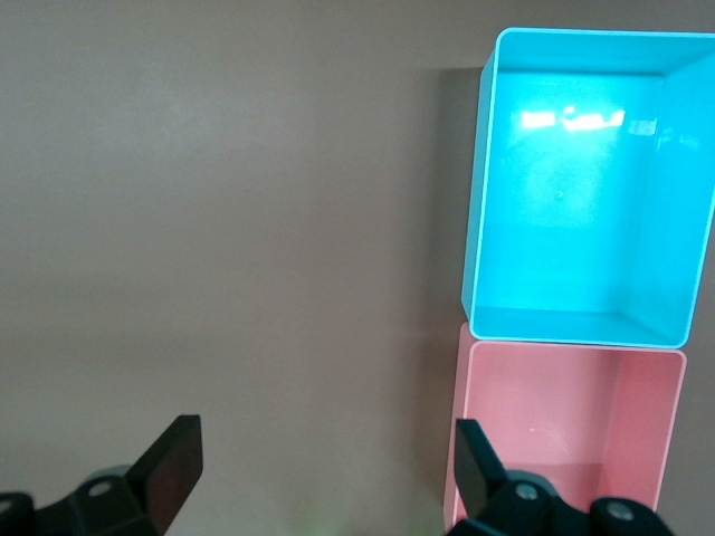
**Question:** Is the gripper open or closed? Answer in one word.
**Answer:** Open

**Question:** Camera-to-blue bin seen at (484, 189) range in inches?
**Answer:** 17.6 inches

**Question:** What horizontal-and-vertical displacement aligns the gripper with the blue bin seen at (484, 189) in inches?
**Answer:** right 5.6 inches, up 4.3 inches

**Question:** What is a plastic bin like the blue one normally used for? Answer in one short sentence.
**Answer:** It is normally used for storing or sorting things.

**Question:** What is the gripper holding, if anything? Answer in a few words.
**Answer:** Nothing, it's empty

